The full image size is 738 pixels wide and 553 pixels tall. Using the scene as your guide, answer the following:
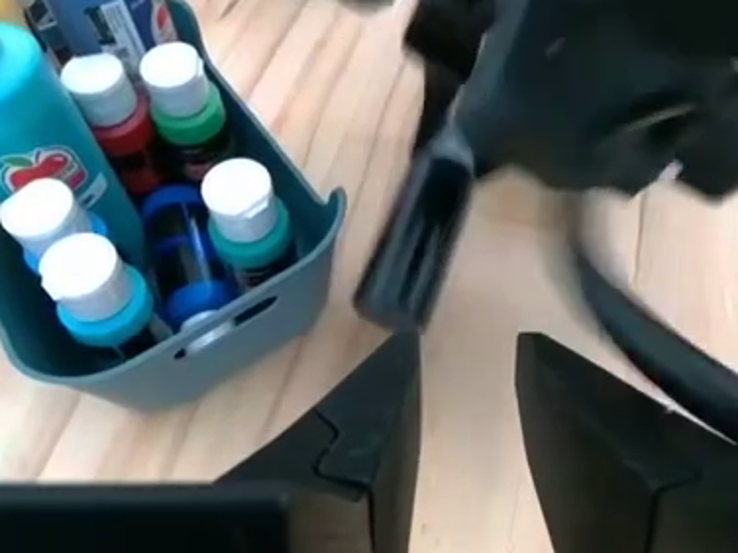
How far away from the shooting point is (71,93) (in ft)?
0.937

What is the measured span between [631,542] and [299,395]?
263mm

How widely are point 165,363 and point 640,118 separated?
0.665 feet

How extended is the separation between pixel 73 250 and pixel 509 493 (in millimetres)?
209

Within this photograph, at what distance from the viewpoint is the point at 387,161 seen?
0.386m

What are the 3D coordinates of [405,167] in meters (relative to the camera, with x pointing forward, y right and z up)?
(0.384, 0.023, 0.066)

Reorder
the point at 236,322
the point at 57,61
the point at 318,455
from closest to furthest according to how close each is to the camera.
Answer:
the point at 318,455 < the point at 236,322 < the point at 57,61

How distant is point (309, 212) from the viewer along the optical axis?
12.40 inches

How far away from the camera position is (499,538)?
27.9cm

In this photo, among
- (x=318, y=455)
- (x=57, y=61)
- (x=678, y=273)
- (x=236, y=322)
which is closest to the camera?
(x=318, y=455)

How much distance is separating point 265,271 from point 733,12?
20.8 cm

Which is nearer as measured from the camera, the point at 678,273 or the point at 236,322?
the point at 236,322

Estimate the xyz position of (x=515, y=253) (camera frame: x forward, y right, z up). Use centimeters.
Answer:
(35.1, 8.2, 1.3)

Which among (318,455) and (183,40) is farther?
(183,40)

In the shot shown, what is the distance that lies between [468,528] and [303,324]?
0.402 feet

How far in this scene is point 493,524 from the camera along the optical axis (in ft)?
0.926

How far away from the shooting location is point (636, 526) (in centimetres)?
6.1

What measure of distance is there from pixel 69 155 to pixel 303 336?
0.137 meters

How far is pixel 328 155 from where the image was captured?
39.1 centimetres

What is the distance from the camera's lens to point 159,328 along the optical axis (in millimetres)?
284

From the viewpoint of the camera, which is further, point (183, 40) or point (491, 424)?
point (183, 40)

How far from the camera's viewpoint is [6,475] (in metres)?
0.303

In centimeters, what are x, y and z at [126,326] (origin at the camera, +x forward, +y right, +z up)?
(25.7, -9.5, -1.9)
